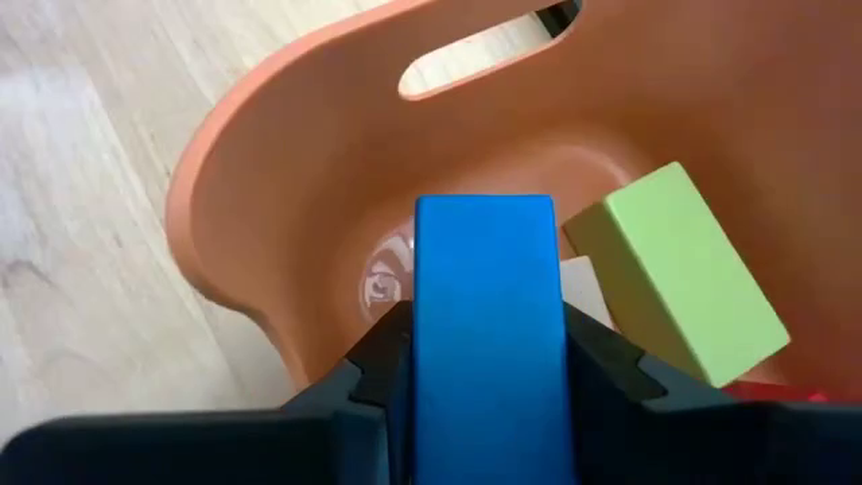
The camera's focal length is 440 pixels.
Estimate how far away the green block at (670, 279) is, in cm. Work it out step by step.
True size ~ 5.8 cm
Edges: (614, 191), (734, 380)
Size in the image = sqrt((734 - 614)**2 + (380 - 191)**2) = 224 px
Depth = focal length * true size / size in the image = 440 * 5.8 / 224 = 11.4 cm
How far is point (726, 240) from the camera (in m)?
0.121
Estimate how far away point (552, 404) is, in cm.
7.8
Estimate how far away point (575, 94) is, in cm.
12.9
